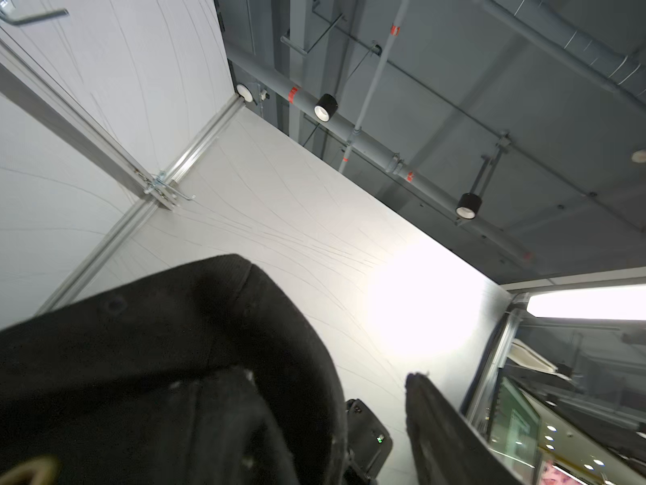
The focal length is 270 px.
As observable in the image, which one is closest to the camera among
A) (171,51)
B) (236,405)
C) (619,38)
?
(236,405)

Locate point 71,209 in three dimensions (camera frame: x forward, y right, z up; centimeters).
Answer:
(57.2, -52.8, 6.5)

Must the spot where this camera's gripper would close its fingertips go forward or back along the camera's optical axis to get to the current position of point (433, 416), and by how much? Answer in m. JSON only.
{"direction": "back", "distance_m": 0.024}

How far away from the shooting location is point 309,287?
76.3cm

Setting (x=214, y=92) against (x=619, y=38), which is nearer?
(x=214, y=92)

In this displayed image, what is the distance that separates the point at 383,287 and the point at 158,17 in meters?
0.764

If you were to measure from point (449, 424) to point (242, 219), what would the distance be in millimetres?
773

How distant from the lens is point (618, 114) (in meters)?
1.966

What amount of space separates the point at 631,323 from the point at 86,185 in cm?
110.3

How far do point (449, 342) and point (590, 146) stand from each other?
101.50 inches

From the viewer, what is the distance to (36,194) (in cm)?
49.6

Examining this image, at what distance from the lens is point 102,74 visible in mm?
471

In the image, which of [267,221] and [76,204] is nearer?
[76,204]

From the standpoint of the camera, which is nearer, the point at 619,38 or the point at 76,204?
the point at 76,204

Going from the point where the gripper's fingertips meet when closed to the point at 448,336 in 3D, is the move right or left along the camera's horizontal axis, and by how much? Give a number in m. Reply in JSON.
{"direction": "right", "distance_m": 0.357}

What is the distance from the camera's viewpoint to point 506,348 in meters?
0.766

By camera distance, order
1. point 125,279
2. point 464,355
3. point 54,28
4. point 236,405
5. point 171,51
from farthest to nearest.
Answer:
point 464,355 → point 125,279 → point 171,51 → point 54,28 → point 236,405

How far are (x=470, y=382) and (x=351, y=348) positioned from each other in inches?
13.68

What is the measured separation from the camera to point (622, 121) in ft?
6.492

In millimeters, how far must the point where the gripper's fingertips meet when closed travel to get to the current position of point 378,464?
265

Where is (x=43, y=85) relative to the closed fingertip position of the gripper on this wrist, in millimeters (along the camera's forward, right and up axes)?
(272, -385, 250)

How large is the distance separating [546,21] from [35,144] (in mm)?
1934

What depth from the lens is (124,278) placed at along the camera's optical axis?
2.323 feet

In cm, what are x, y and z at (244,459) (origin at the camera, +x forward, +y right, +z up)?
(7.3, -2.1, -5.3)

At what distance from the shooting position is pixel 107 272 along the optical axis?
70.6cm

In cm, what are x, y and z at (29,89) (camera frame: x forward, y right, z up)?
(36.4, -39.8, 19.4)

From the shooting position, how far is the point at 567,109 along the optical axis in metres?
2.112
